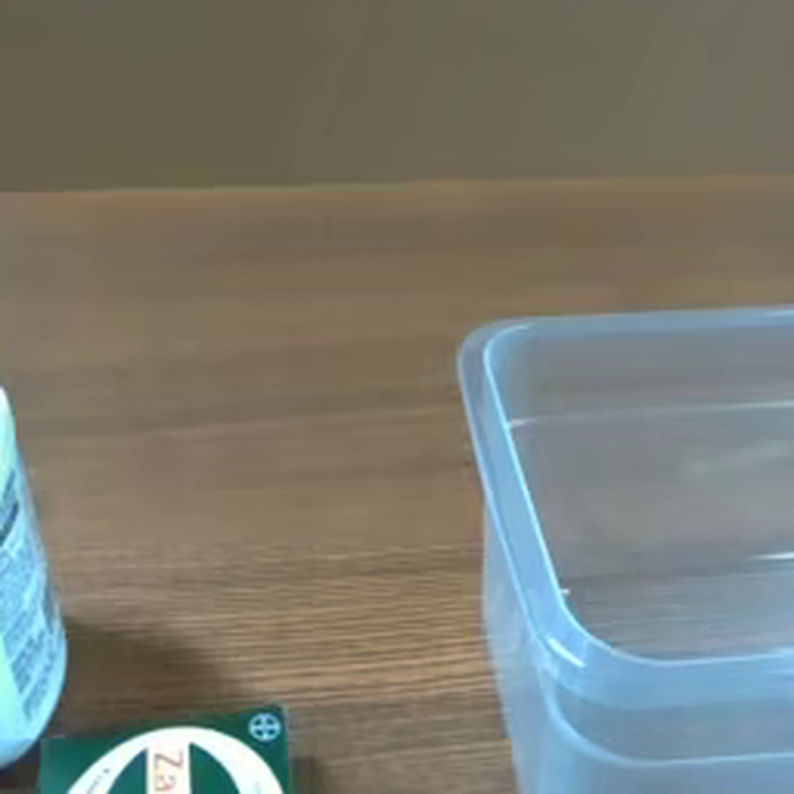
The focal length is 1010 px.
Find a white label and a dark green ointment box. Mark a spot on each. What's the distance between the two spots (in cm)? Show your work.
White label: at (10, 535), depth: about 25.0 cm
Dark green ointment box: at (169, 789), depth: about 24.0 cm
Difference across the image: about 7.2 cm
Depth difference = 25.0 - 24.0 = 1.0 cm
Distance = sqrt(difference across the image^2 + depth difference^2) = sqrt(7.2^2 + 1.0^2) = 7.3 cm
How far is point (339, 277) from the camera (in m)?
0.514
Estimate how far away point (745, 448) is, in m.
0.319
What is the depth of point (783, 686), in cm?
18.7
